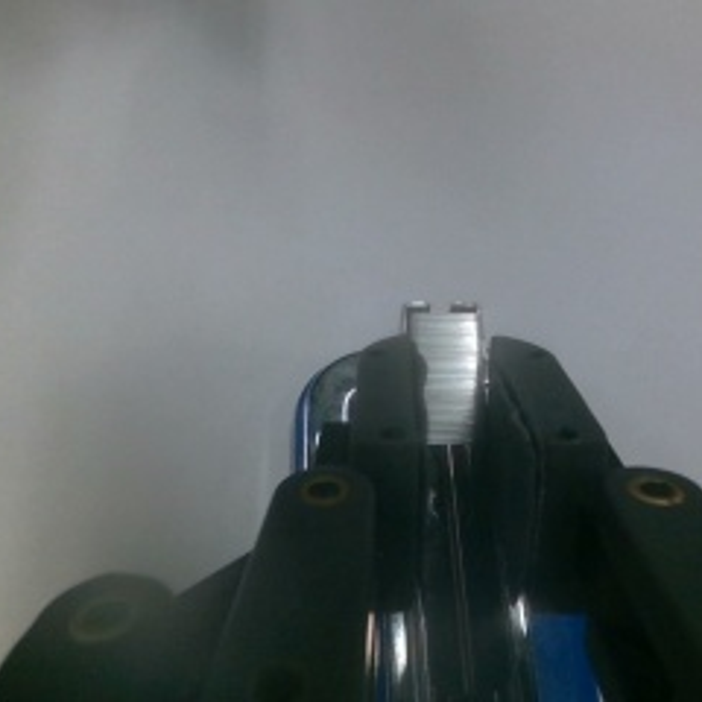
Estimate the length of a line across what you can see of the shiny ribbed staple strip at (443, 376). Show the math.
Actual span ≈ 1.9 cm
Endpoints: (443, 314), (443, 443)
Apparent span = 443 - 314 = 129 px
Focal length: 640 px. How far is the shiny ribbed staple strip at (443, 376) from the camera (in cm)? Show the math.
Distance = focal length × actual span / apparent span = 640 × 1.9 / 129 = 9.4 cm
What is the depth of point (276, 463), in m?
0.143
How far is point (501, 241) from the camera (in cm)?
17.9
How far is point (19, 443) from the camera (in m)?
0.143
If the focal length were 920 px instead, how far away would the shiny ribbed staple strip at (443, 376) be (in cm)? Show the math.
Distance = focal length × actual span / apparent span = 920 × 1.9 / 129 = 13.6 cm
